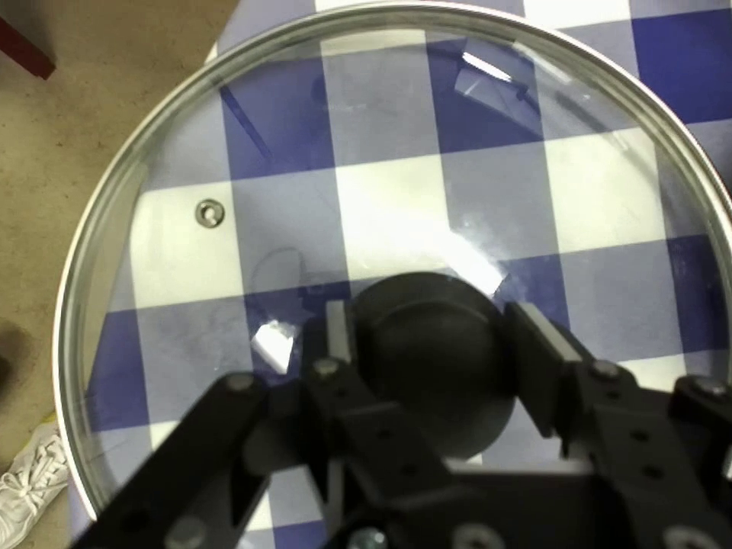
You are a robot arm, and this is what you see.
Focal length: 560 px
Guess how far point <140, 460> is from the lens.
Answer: approx. 21.6 centimetres
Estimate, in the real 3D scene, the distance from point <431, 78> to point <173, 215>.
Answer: approx. 11.2 centimetres
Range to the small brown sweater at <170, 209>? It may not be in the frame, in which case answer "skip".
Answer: skip
